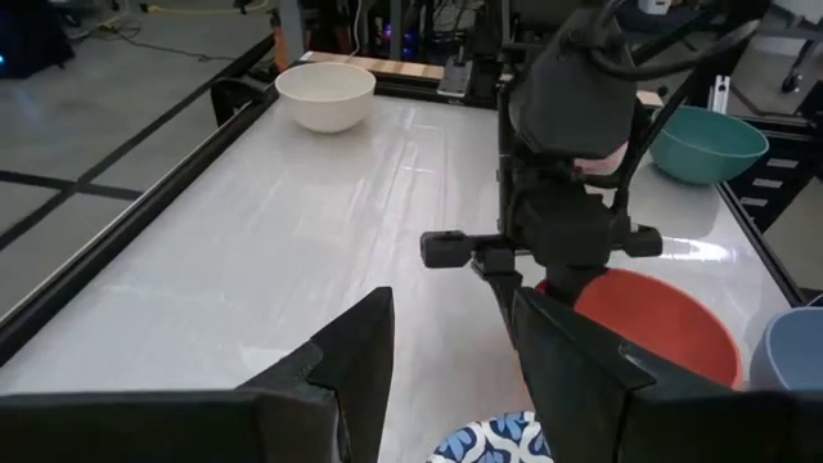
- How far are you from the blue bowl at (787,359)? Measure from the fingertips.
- 40.0 cm, roughly.
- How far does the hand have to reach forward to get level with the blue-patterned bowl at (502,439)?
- 9.9 cm.
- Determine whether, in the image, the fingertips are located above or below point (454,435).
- In the image, the fingertips are above point (454,435).
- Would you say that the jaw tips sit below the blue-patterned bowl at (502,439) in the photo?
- No.
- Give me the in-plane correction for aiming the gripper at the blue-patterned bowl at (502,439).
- 4.2 cm right and 14.9 cm down to line up with the blue-patterned bowl at (502,439).
